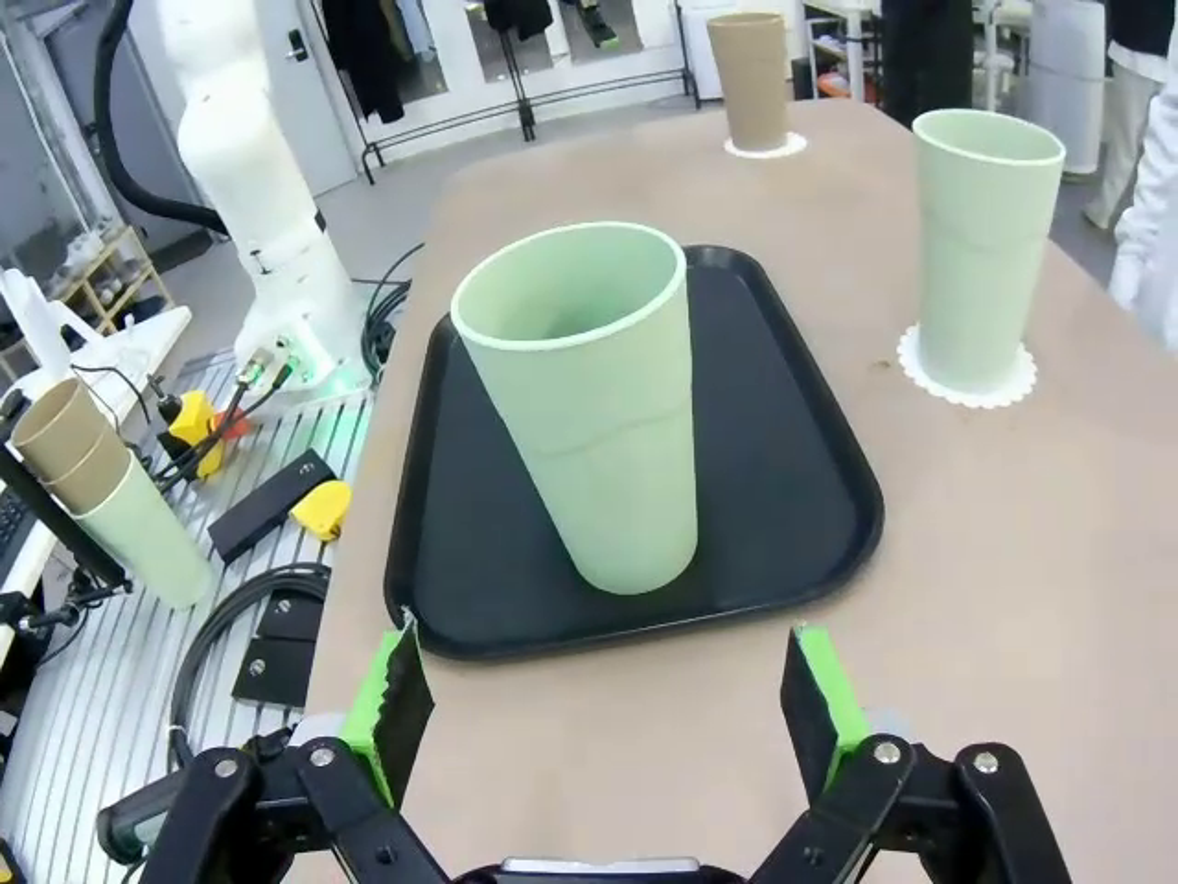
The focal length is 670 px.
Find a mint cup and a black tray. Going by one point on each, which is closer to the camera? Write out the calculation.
Mint cup: pixel (586, 415), depth: about 22.7 cm
Black tray: pixel (792, 444), depth: about 36.8 cm
Compare the depths: 22.7 < 36.8
Closer to the camera: mint cup
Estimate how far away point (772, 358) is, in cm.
42.4
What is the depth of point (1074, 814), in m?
0.194
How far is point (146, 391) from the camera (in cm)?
83.8
